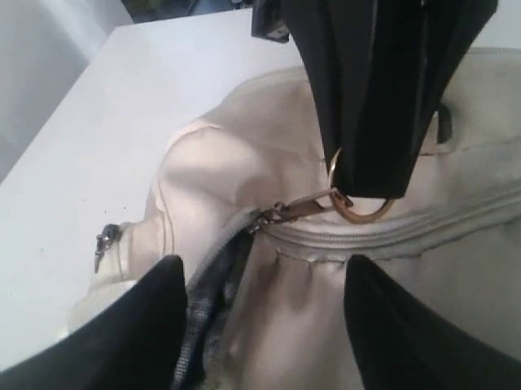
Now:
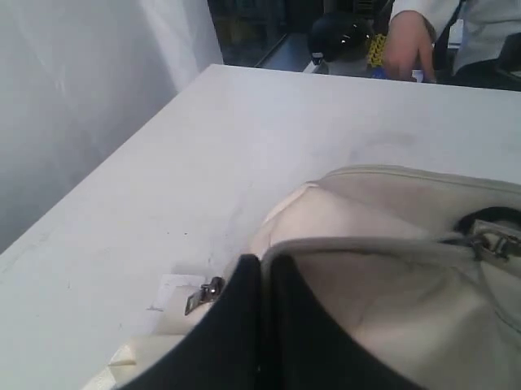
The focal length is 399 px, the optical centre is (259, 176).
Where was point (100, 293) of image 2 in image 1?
[44, 291]
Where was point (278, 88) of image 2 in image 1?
[193, 35]
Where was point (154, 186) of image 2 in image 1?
[80, 168]
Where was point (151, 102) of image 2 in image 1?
[61, 82]
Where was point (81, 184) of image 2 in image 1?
[2, 185]
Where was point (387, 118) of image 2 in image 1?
hidden
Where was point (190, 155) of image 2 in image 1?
[113, 126]
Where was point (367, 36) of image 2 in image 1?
out of view
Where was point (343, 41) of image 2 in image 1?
out of view
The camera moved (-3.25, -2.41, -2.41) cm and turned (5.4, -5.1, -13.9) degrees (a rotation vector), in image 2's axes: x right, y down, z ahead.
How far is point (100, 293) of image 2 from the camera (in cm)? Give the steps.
Match in image 1: (44, 291)
Lens distortion: small
Without the rotation = (44, 291) rotated by (-5.4, 5.1, 13.9) degrees = (58, 276)
Disparity in x = 58 - 100 = -42 px
Pixels from centre = 58 - 259 = -201 px
Depth = (focal length * move right - pixels from centre * move ahead) / disparity = (399 * (-3.25) - (-201) * (-2.41)) / (-42) = (-1296.75 - 484.41) / (-42) = -1781.16 / (-42) = 42.4 cm
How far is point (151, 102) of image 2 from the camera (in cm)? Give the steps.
Match in image 1: (61, 82)
Lens distortion: small
Without the rotation = (61, 82) rotated by (-5.4, 5.1, 13.9) degrees = (129, 85)
Disparity in x = 129 - 151 = -22 px
Pixels from centre = 129 - 259 = -130 px
Depth = (focal length * move right - pixels from centre * move ahead) / disparity = (399 * (-3.25) - (-130) * (-2.41)) / (-22) = (-1296.75 - 313.3) / (-22) = -1610.05 / (-22) = 73.2 cm
